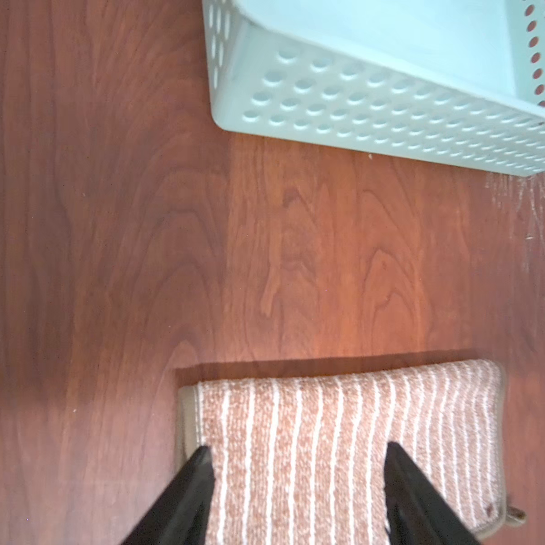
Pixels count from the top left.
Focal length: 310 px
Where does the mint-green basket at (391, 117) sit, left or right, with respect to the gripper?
Right

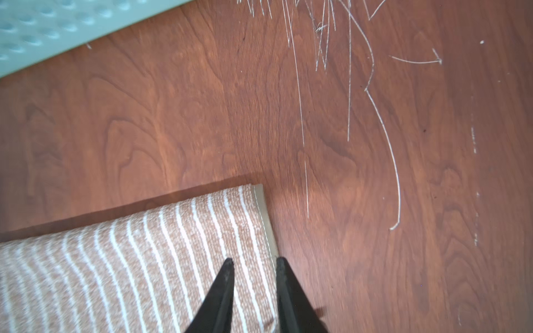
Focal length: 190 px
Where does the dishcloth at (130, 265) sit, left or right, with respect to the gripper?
Left

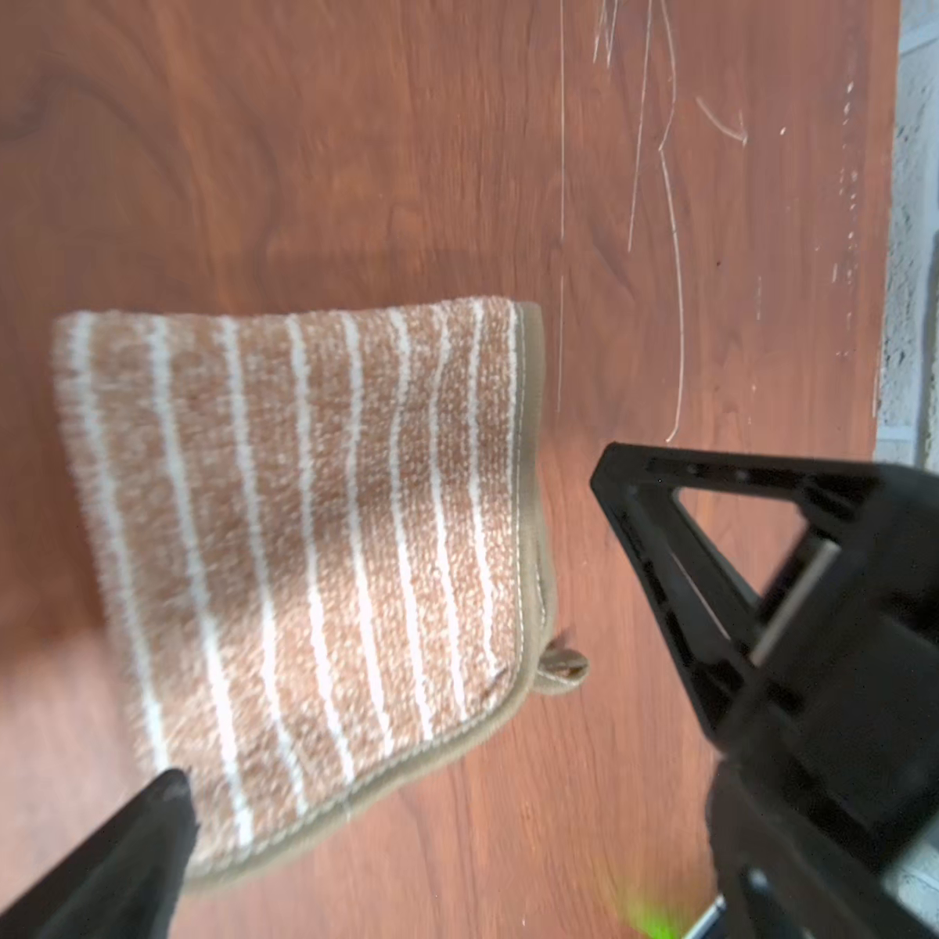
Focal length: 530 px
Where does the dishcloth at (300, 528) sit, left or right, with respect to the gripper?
Left

